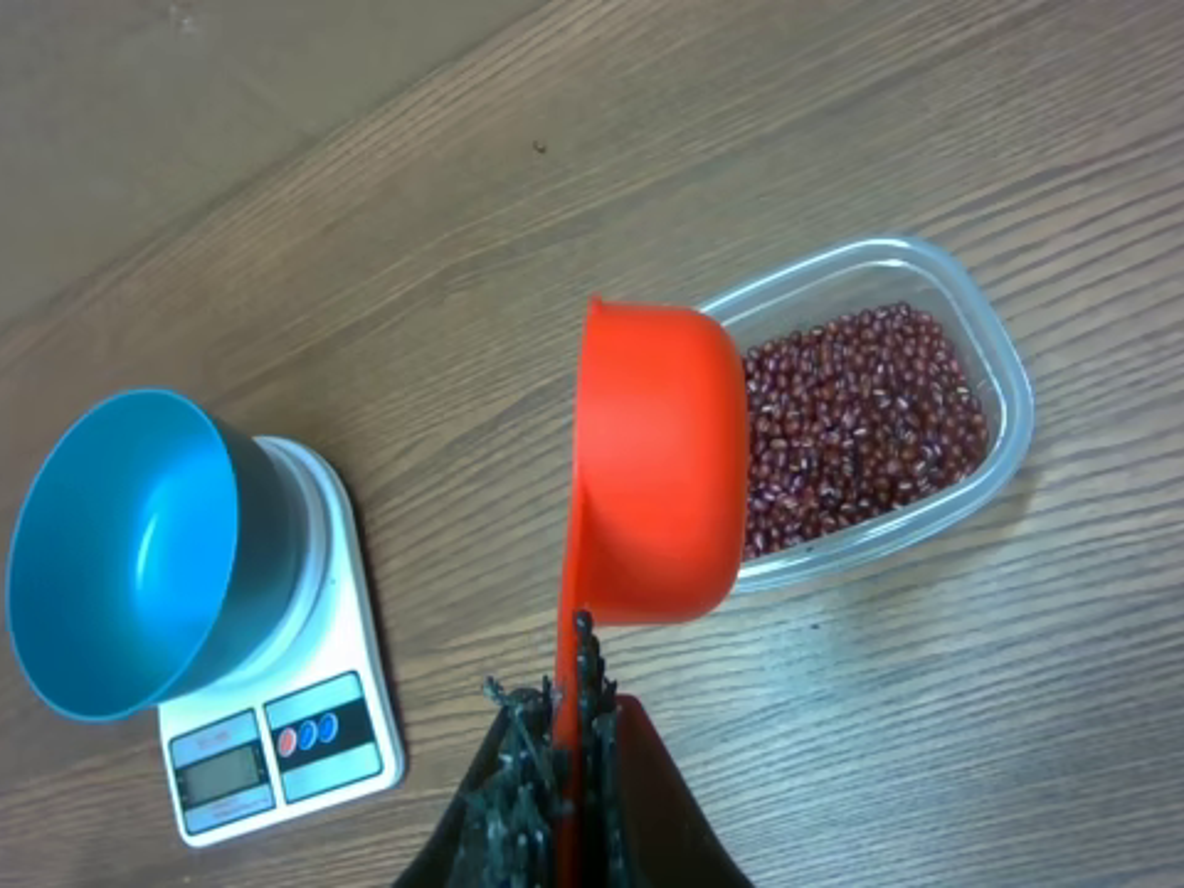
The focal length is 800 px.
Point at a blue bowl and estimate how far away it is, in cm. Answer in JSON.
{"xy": [154, 546], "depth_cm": 47.3}
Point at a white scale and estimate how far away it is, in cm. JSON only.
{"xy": [282, 738], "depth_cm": 43.4}
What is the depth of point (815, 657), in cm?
35.6
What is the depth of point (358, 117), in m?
0.553
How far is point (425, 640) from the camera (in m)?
0.436
